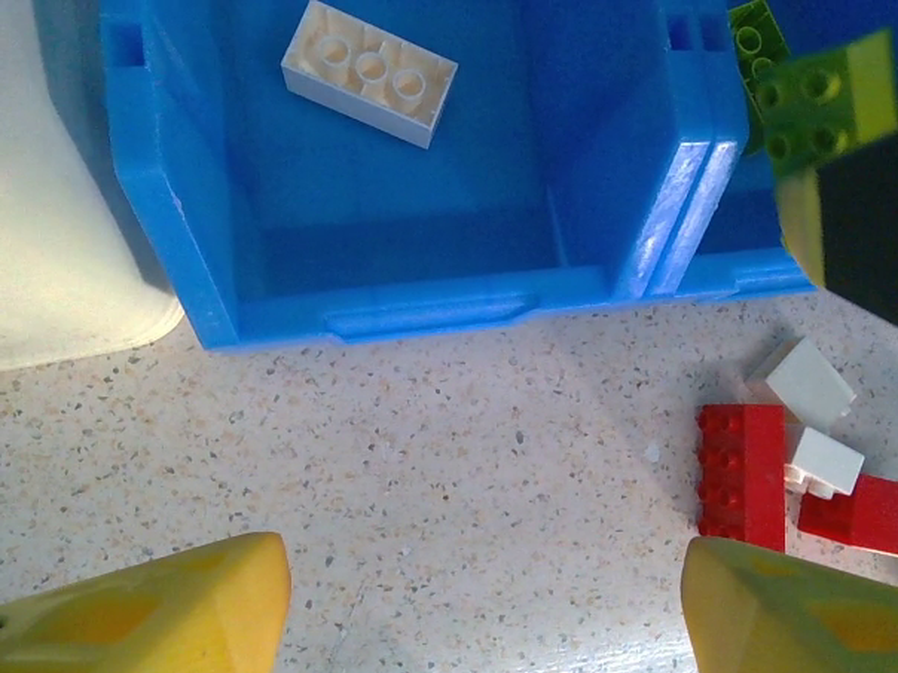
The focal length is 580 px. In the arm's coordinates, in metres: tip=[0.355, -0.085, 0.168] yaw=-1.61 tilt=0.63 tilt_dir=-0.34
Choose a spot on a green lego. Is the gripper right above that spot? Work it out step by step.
Green lego: at (758, 37)
Going straight down, the gripper lands at: (409, 480)
Offset right in the picture ≈ 0.155 m
Offset up in the picture ≈ 0.202 m
Picture right, in the arm's axes = (cos(yaw), sin(yaw)) = (cos(-1.61), sin(-1.61)) = (-0.039, -0.999)
Picture up, in the arm's axes = (-sin(yaw), cos(yaw)) = (0.999, -0.039)
Move = offset right × picture right + offset up × picture up = 0.155 × (-0.039, -0.999) + 0.202 × (0.999, -0.039) = (0.196, -0.163) m
Goal = tip + move = (0.355, -0.085) + (0.196, -0.163) = (0.551, -0.248) m
Distance to move = √(0.196² + (-0.163)²) = 0.255 m
Lined up (within 0.02 m)? 0.255 ≥ 0.02, so no
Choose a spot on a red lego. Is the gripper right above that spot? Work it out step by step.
Red lego: at (741, 456)
Going straight down, the gripper lands at: (409, 480)
Offset right in the picture ≈ 0.137 m
Offset up in the picture ≈ 0.011 m
Picture right, in the arm's axes = (cos(yaw), sin(yaw)) = (cos(-1.61), sin(-1.61)) = (-0.039, -0.999)
Picture up, in the arm's axes = (-sin(yaw), cos(yaw)) = (0.999, -0.039)
Move = offset right × picture right + offset up × picture up = 0.137 × (-0.039, -0.999) + 0.011 × (0.999, -0.039) = (0.006, -0.137) m
Goal = tip + move = (0.355, -0.085) + (0.006, -0.137) = (0.361, -0.222) m
Distance to move = √(0.006² + (-0.137)²) = 0.137 m
Lined up (within 0.02 m)? 0.137 ≥ 0.02, so no
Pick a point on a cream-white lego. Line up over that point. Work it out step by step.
Cream-white lego: at (342, 63)
Going straight down, the gripper lands at: (409, 480)
Offset right in the picture ≈ -0.033 m
Offset up in the picture ≈ 0.167 m
Picture right, in the arm's axes = (cos(yaw), sin(yaw)) = (cos(-1.61), sin(-1.61)) = (-0.039, -0.999)
Picture up, in the arm's axes = (-sin(yaw), cos(yaw)) = (0.999, -0.039)
Move = offset right × picture right + offset up × picture up = -0.033 × (-0.039, -0.999) + 0.167 × (0.999, -0.039) = (0.168, 0.026) m
Goal = tip + move = (0.355, -0.085) + (0.168, 0.026) = (0.523, -0.059) m
Distance to move = √(0.168² + 0.026²) = 0.170 m
Already lined up (within 0.02 m)? 0.170 ≥ 0.02, so no
